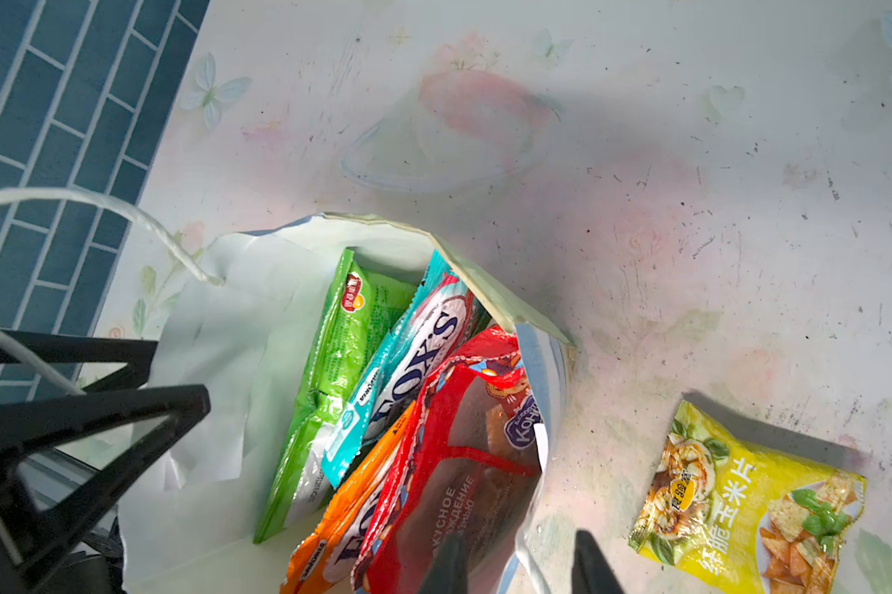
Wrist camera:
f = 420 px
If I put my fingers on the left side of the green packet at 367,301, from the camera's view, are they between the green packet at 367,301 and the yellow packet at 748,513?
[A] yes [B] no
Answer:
B
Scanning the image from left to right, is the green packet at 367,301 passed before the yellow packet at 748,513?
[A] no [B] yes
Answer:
B
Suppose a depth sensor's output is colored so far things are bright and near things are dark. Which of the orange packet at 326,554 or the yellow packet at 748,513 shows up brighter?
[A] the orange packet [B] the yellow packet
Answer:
B
